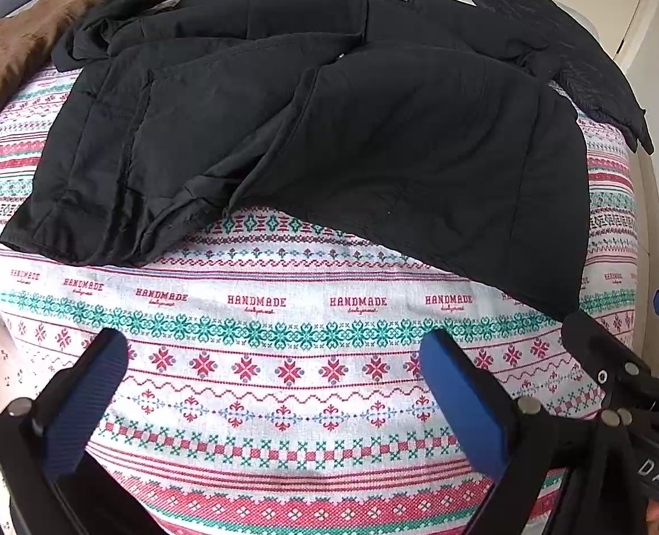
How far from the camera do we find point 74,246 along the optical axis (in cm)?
20.9

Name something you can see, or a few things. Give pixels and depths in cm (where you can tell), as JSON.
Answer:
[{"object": "large black quilted jacket", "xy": [343, 122]}, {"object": "patterned blanket", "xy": [286, 376], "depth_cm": 21.5}, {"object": "folded brown garment", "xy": [20, 52], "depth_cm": 29.3}]

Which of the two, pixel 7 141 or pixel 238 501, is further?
pixel 7 141

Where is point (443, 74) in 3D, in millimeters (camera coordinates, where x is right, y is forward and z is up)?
(93, 228, 143)

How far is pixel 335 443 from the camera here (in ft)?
0.646

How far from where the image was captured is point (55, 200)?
0.725 feet

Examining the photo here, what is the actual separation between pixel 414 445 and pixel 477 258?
14.8cm

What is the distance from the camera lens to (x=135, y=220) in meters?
0.219

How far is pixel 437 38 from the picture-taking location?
39.2 centimetres

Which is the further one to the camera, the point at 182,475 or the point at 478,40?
the point at 478,40

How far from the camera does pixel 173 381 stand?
202 millimetres

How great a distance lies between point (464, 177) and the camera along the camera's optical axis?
260 mm

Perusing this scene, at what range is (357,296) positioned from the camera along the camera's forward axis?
0.242 m

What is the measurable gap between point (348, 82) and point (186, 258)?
0.170 meters

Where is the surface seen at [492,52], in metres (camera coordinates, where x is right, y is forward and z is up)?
(0.249, 0.392, 0.296)

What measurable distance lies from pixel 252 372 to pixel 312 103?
0.569 ft

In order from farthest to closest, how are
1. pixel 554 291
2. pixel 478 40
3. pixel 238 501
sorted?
pixel 478 40 → pixel 554 291 → pixel 238 501

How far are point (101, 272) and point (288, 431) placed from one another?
0.179m
